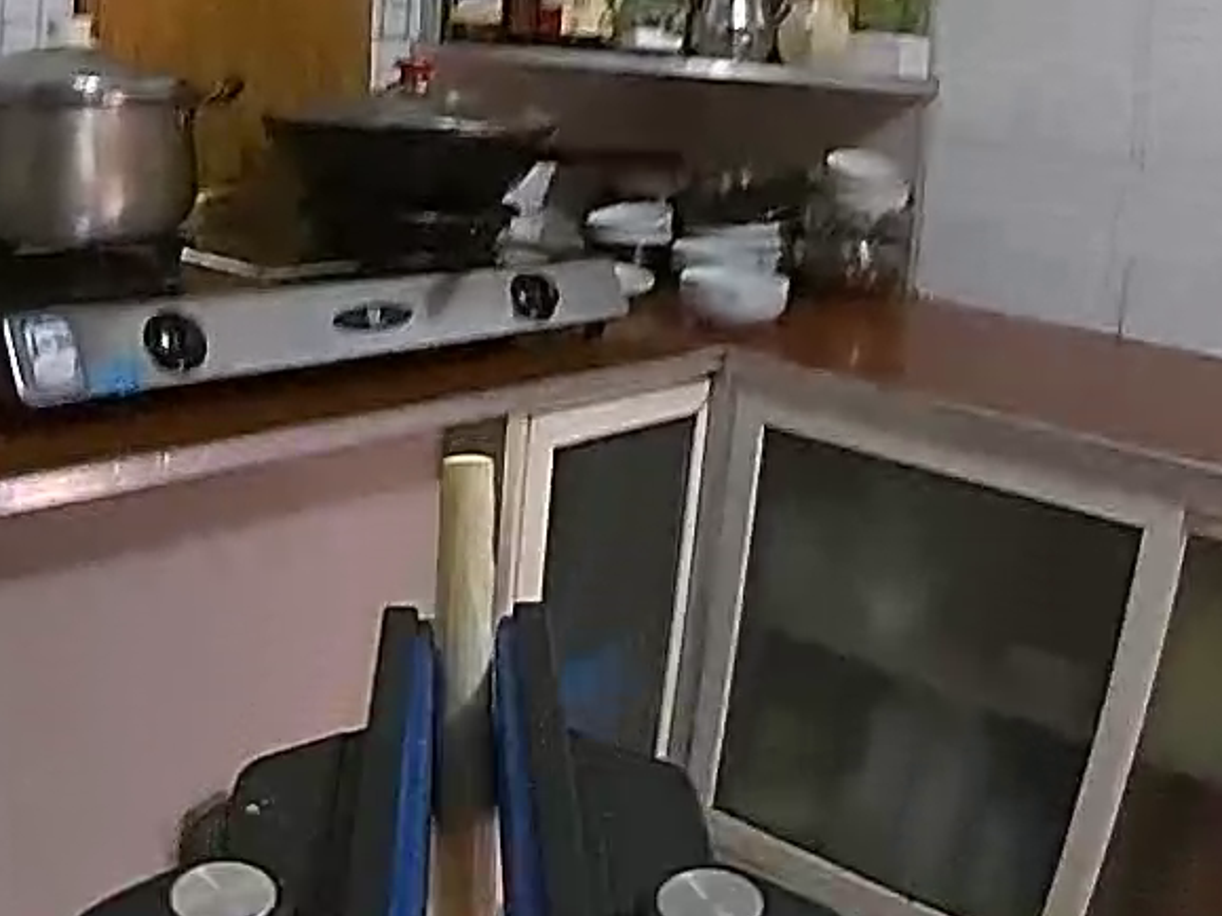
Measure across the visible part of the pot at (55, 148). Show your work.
True size ≈ 18.1 cm
Edge pixels: (55, 45), (114, 244)
Size in pixels = √((114 - 55)² + (244 - 45)²) = 208 px
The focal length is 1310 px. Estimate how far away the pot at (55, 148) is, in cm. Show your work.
Distance from the camera = focal length · true size / size in pixels = 1310 · 18.1 / 208 = 114.0 cm
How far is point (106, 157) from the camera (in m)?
1.08
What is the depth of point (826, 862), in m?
1.41
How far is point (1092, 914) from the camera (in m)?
1.17
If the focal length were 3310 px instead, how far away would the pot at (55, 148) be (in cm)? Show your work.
Distance from the camera = focal length · true size / size in pixels = 3310 · 18.1 / 208 = 288.0 cm
